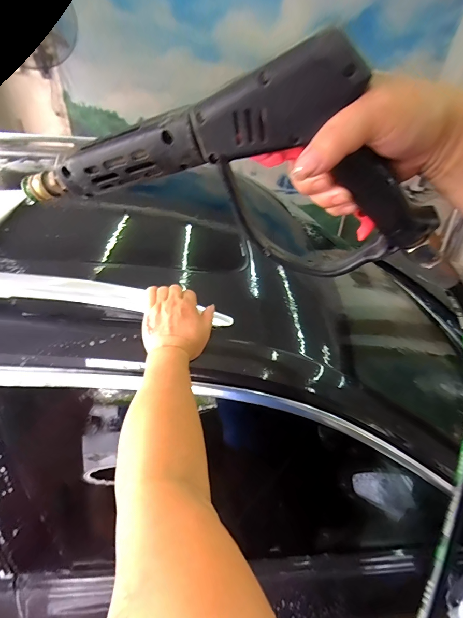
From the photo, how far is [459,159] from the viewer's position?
22.8 cm

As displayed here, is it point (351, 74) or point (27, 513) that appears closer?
point (351, 74)

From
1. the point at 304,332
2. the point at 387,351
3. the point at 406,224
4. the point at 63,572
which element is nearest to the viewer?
the point at 406,224

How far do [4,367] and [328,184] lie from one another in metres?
0.514

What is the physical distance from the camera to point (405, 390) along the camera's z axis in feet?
5.231

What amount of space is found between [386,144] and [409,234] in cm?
8.2

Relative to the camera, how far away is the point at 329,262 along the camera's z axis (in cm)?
31.0

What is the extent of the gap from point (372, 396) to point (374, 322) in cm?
110.3

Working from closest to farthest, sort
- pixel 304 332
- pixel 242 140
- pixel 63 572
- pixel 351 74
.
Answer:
pixel 351 74 < pixel 242 140 < pixel 63 572 < pixel 304 332

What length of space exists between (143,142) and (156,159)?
1.4 cm

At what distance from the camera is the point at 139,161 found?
0.818ft

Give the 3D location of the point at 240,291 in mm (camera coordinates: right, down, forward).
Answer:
(27, -53, 948)

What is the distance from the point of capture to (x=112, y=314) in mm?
516

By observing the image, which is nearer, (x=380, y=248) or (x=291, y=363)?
(x=380, y=248)

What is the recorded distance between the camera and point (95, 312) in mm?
512

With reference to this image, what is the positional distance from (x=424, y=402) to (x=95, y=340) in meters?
1.683

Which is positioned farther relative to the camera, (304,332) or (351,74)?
(304,332)

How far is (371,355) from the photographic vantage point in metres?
1.427

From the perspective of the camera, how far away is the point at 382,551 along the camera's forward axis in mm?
697

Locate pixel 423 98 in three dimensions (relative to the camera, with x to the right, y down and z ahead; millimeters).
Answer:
(115, -126, 192)

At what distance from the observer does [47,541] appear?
1.873ft

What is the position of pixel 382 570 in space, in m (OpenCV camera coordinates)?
(0.341, 0.588, 0.722)

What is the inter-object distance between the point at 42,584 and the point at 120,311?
539 millimetres
